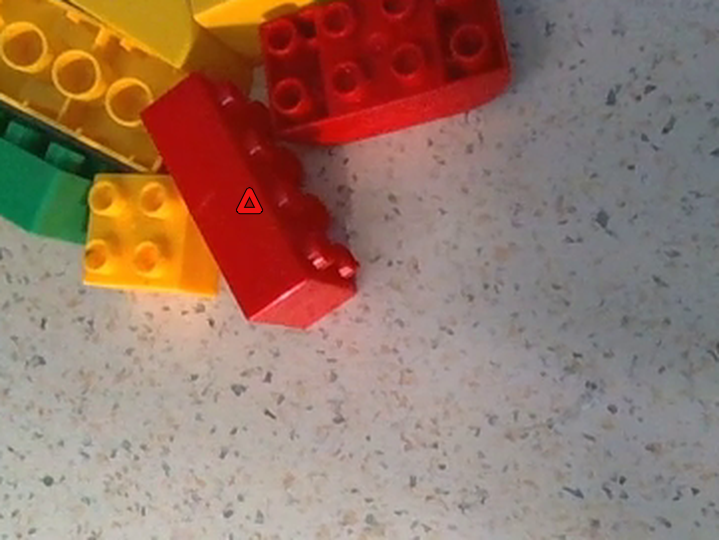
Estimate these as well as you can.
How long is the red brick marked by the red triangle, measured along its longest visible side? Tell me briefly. around 6.9 cm
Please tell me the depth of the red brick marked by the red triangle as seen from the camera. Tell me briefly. The depth is 18.8 cm.
